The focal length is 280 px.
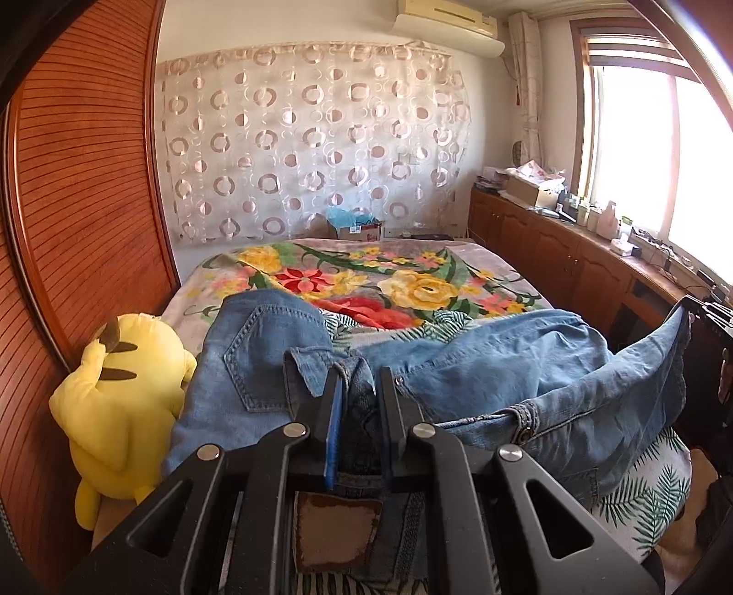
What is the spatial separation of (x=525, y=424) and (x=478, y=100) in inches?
90.85

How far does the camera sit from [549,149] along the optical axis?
145.5cm

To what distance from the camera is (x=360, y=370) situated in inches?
4.88

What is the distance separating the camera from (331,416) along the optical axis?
0.09 metres

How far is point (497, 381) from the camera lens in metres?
0.27

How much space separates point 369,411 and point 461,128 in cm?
217.6

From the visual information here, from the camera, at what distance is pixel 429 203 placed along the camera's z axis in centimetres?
191.6

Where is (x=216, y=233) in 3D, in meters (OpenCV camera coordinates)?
(-0.985, -0.510, 1.740)

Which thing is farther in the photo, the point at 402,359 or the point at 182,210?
the point at 182,210

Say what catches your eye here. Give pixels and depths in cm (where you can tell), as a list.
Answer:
- bed [412, 292]: 98.4 cm
- jeans [481, 361]: 30.1 cm
- leaf-print sheet [650, 485]

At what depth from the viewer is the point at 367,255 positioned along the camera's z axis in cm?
124.3

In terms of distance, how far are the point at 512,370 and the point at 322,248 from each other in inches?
42.54

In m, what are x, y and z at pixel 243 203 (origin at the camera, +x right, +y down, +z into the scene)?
(-0.761, -0.686, 1.683)

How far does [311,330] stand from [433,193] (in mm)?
1860

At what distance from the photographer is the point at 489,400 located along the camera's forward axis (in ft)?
0.84

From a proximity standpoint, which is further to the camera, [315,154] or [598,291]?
[315,154]

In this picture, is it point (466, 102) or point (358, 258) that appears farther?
point (466, 102)

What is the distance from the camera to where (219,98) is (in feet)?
4.12
